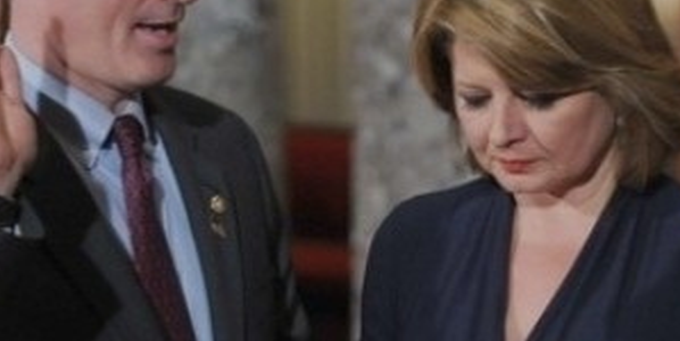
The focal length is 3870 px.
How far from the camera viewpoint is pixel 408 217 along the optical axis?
4.88m

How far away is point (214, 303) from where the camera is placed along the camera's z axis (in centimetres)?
426

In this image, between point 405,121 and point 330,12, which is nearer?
point 405,121

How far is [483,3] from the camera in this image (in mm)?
4613

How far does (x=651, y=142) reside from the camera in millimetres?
4746

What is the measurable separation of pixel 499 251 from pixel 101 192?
69 centimetres

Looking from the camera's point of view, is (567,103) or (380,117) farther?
(380,117)

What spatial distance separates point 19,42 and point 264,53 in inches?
204

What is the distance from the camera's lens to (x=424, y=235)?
4.83 meters

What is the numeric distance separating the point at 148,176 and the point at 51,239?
28 centimetres

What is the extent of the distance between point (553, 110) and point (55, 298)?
0.87 m

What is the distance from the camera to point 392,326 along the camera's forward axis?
477 centimetres

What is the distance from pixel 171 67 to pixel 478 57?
0.55m

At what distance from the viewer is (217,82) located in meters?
9.24

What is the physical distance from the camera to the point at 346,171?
609 inches

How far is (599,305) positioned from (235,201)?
477 mm

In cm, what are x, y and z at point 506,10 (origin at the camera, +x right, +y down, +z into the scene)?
(20, -19, 459)

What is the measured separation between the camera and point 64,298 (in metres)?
4.05

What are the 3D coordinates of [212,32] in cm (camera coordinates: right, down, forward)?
(-30, -33, 924)

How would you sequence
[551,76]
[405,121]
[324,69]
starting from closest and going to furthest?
[551,76]
[405,121]
[324,69]

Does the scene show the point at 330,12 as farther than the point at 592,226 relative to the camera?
Yes

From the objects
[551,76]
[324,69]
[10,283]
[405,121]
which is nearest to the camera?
[10,283]

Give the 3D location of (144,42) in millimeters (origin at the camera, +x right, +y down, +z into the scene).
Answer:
(-211, -138, 4161)
